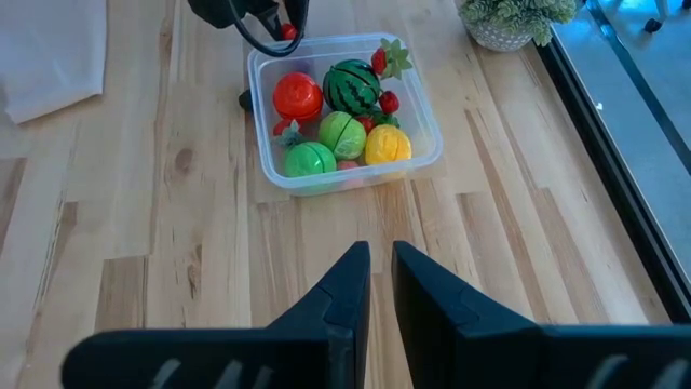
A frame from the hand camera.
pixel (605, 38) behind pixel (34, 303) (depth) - 1782 mm
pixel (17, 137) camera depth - 392 mm
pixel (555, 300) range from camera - 360 mm
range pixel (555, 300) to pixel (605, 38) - 2447 mm
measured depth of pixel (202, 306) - 329 mm
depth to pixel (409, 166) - 354 mm
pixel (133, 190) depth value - 375 mm
